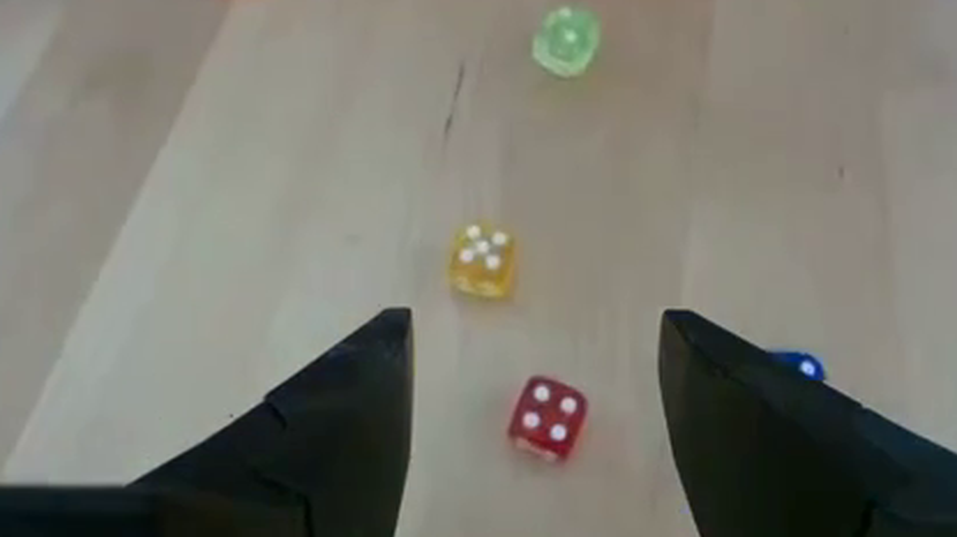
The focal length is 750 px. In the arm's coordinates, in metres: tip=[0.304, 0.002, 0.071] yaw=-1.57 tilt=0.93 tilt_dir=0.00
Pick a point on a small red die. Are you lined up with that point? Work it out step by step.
Small red die: at (549, 416)
Where the gripper would land, going straight down: (508, 464)
Gap right in the image: about 0.009 m
Gap up in the image: about 0.010 m
Image right, in the arm's axes = (cos(yaw), sin(yaw)) = (cos(-1.57), sin(-1.57)) = (0.001, -1.000)
Image up, in the arm's axes = (-sin(yaw), cos(yaw)) = (1.000, 0.001)
Move = gap right * image right + gap up * image up = 0.009 * (0.001, -1.000) + 0.010 * (1.000, 0.001) = (0.010, -0.009) m
Goal = tip + move = (0.304, 0.002) + (0.010, -0.009) = (0.314, -0.007) m
Distance to move = sqrt(0.010^2 + (-0.009)^2) = 0.013 m
Lined up (within 0.02 m)? 0.013 < 0.02, so yes
